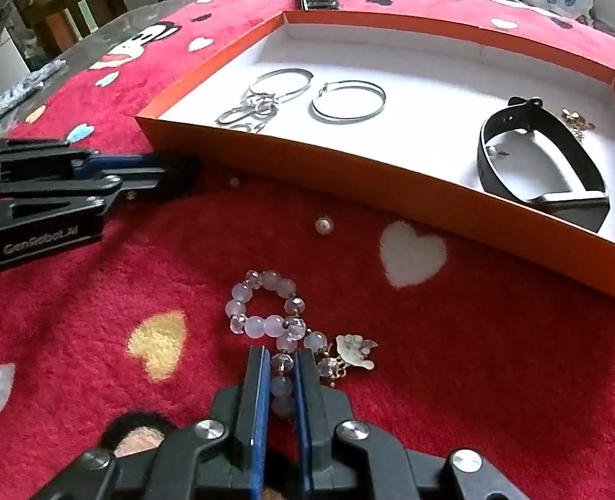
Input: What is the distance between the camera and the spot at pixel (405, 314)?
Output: About 13.4 cm from the camera.
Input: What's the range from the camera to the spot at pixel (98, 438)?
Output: The camera is 11.7 cm from the spot at pixel (98, 438).
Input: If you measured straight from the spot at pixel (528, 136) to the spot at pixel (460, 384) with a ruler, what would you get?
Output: It comes to 15.1 cm.
